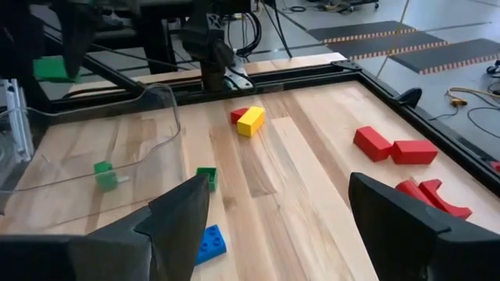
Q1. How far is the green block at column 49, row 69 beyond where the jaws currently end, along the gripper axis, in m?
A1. 0.192 m.

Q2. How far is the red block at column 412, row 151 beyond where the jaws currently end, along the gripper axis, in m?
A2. 0.287 m.

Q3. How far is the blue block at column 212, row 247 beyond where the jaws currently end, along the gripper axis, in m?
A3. 0.147 m.

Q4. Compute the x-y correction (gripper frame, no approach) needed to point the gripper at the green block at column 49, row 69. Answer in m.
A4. Left by 0.239 m, up by 0.033 m.

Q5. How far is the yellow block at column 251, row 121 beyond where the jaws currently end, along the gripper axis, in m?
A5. 0.376 m.

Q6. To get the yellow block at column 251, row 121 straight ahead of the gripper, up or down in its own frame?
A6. Down.

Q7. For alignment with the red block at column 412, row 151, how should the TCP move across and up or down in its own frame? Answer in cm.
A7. Right by 25.1 cm, down by 10.6 cm.

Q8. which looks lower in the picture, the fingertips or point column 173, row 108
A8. The fingertips.

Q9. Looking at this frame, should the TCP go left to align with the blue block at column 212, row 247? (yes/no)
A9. Yes.

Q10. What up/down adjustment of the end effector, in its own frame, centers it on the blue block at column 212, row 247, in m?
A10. Down by 0.173 m.

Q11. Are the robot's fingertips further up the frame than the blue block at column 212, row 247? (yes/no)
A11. Yes.

